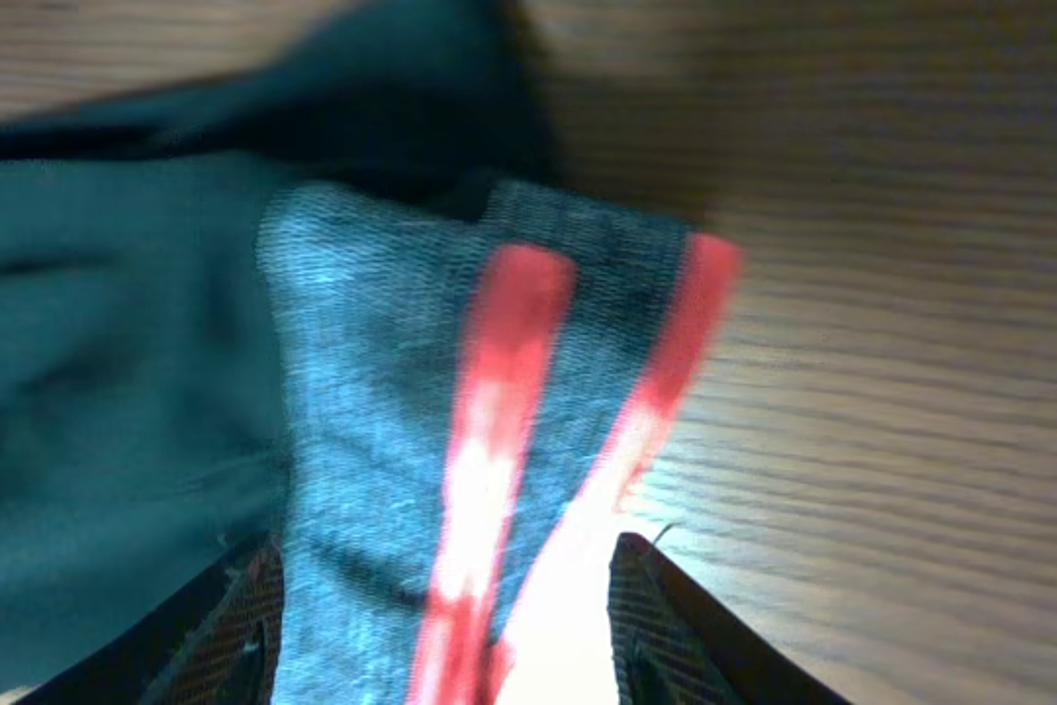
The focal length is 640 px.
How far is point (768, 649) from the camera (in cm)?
6.2
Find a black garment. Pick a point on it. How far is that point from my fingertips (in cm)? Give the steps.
Where the fingertips would meet: pixel (447, 583), depth: about 9.5 cm
Black garment: pixel (59, 433), depth: about 20.4 cm
Forward = object depth - fingertip depth = 20.4 - 9.5 = 10.9 cm
Right of the fingertips: about -12.6 cm
Down from the fingertips: about -0.8 cm
Straight-line distance = sqrt(forward^2 + right^2 + down^2) = sqrt(10.9^2 + (-12.6)^2 + (-0.8)^2) = 16.7 cm
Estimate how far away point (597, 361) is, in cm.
12.0
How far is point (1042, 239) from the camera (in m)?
0.129
